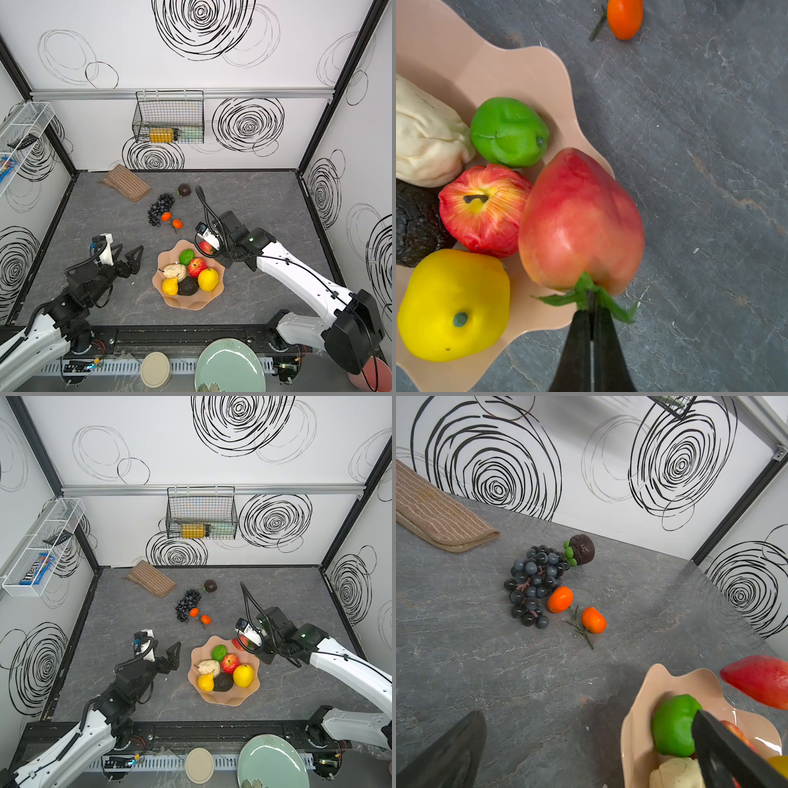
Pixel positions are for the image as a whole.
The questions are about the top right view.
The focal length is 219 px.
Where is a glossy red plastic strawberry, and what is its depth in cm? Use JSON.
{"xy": [580, 220], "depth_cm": 8.0}
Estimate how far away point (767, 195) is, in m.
0.282
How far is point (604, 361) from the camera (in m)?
0.065
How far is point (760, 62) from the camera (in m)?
0.283
